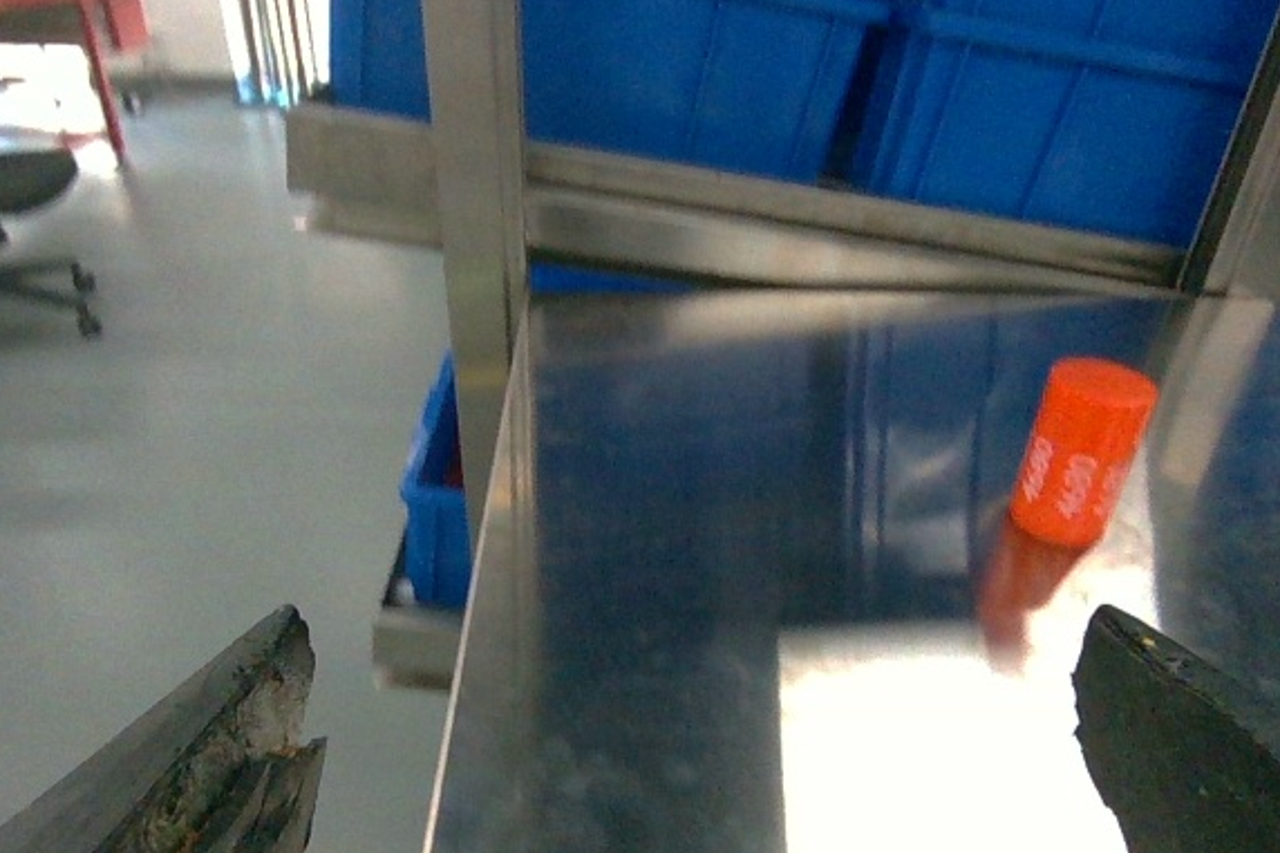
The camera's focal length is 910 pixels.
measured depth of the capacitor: 16.7 inches
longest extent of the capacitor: 3.7 inches
